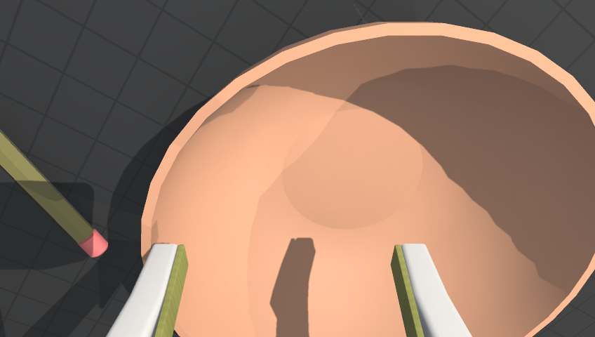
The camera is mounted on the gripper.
Is the pencil still farther away than 8.7 centimeters along the line the tool tip is pointing?
Answer: Nope
Tell me whether the pencil sits left of the fingers.
Answer: Yep
The bowl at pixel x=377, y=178 — how far ahead of the fingertips along the approach axis?
Answer: Roughly 5.8 centimeters
Determine whether the bowl is positioned to the right of the gripper in the frame.
Answer: Yep
how much left or right till im lined up with the spot at pixel x=590, y=196
Answer: Right by 10.2 centimeters
How far away is the spot at pixel x=593, y=144 from the hand's fingertips?
Answer: Roughly 9.9 centimeters
Straight-line distance, gripper fingertips to the spot at pixel x=114, y=225?
Answer: Roughly 10.6 centimeters
